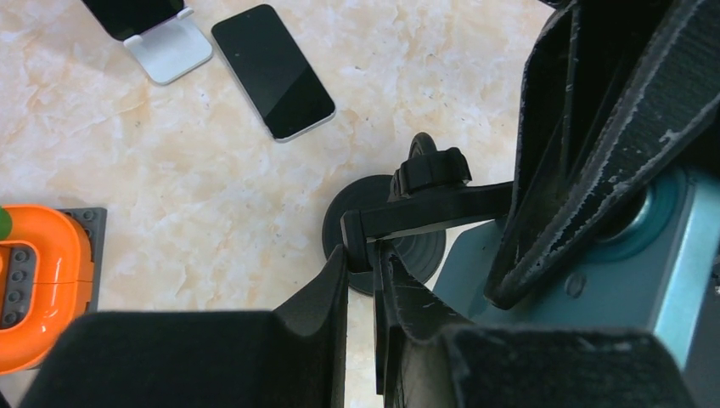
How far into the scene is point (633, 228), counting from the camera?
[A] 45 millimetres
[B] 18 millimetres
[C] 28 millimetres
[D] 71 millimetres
[D]
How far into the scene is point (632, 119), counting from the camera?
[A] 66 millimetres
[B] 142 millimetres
[A]
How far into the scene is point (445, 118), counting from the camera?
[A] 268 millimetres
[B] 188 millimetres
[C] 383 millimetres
[C]
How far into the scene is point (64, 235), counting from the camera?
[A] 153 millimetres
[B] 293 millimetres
[B]
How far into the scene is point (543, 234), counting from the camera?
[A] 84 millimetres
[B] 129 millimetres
[A]
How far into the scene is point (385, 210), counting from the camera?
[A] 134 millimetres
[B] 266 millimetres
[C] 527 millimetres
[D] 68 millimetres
[A]
